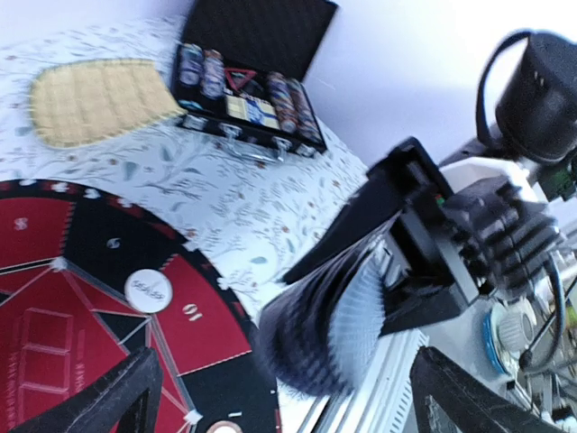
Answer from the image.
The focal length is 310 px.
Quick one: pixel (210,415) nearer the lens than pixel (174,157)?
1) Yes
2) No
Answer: 1
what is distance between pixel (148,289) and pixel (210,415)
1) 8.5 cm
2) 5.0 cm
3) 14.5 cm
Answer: 3
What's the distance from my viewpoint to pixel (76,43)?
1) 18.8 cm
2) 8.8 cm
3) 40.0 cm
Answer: 3
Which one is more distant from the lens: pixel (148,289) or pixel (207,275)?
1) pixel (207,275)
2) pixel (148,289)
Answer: 1
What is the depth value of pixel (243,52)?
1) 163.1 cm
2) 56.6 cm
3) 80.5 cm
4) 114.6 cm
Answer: 2
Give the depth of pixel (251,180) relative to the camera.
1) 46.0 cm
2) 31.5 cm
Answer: 1
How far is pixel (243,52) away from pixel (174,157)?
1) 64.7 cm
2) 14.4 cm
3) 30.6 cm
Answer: 3
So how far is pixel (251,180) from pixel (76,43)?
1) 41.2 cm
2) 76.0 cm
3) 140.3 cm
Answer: 1
